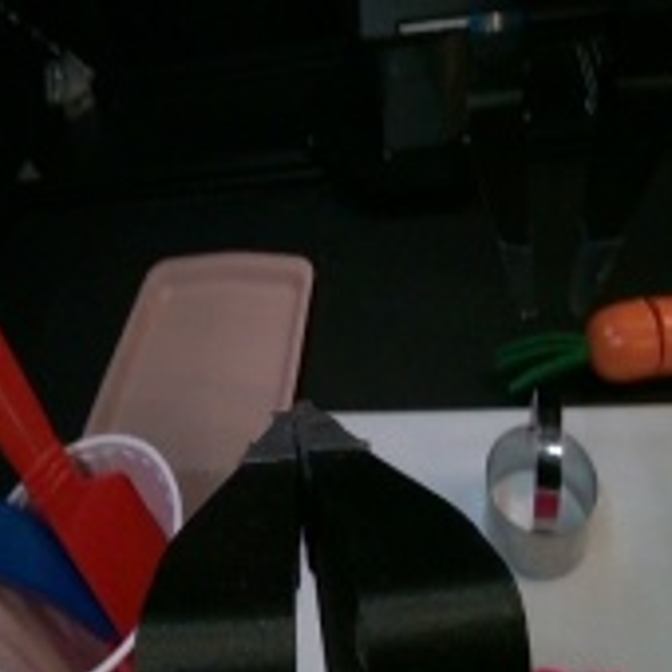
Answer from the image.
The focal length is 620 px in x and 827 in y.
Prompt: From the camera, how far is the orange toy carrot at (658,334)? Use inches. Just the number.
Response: 14.8

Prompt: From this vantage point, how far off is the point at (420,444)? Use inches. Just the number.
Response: 15.4

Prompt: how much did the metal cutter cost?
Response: can't tell from the photo

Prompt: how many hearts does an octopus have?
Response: three hearts

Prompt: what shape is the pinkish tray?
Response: It's a long rectangle with rounded corners.

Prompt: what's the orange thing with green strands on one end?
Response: It's a carrot, probably a toy one.

